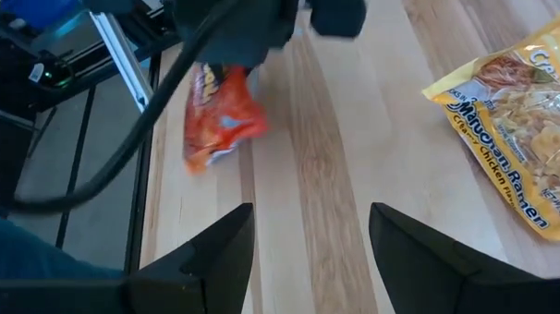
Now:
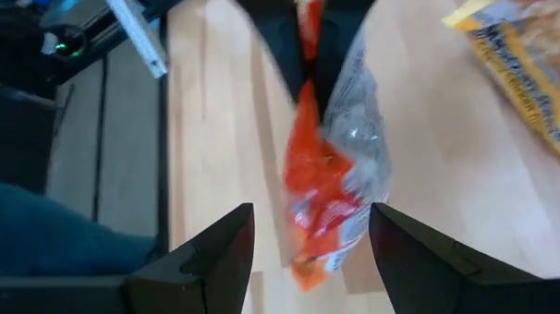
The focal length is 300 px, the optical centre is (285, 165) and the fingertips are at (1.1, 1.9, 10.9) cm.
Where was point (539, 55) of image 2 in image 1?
[508, 135]
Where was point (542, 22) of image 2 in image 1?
[510, 105]
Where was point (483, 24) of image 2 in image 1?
[457, 100]
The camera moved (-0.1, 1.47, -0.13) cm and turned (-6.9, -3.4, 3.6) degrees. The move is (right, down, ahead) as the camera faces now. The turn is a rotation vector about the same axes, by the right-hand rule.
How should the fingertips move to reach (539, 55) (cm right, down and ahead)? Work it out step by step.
Same point in image 1: (508, 135)
Lens distortion: small
Corrected for the turn = (508, 135) rotated by (6.9, 3.4, -3.6) degrees = (539, 80)
Parallax in y = 80 − 55 = 25 px
Pixels from centre = 80 − 165 = -85 px
Depth = (focal length × move down − pixels from centre × move ahead) ÷ parallax = (300 × 1.47 − (-85) × (-0.13)) ÷ 25 = (441 − 11.05) ÷ 25 = 429.95 ÷ 25 = 17.2 cm
Right of the camera ≈ 14.8 cm
Down from the camera ≈ -6.4 cm
Offset = (right, down, depth) − fingertips = (14.8, -6.4, 17.2) − (1.1, 1.9, 10.9) = (13.7, -8.3, 6.3) cm
Would the fingertips close on that exact spot? no
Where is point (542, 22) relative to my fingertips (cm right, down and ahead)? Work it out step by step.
Same point in image 1: (510, 105)
Lens distortion: small
Corrected for the turn = (510, 105) rotated by (6.9, 3.4, -3.6) degrees = (542, 46)
Parallax in y = 46 − 22 = 24 px
Pixels from centre = 46 − 165 = -119 px
Depth = (focal length × move down − pixels from centre × move ahead) ÷ parallax = (300 × 1.47 − (-119) × (-0.13)) ÷ 24 = (441 − 15.47) ÷ 24 = 425.53 ÷ 24 = 17.7 cm
Right of the camera ≈ 15.4 cm
Down from the camera ≈ -8.6 cm
Offset = (right, down, depth) − fingertips = (15.4, -8.6, 17.7) − (1.1, 1.9, 10.9) = (14.3, -10.5, 6.8) cm
Would the fingertips close on that exact spot? no
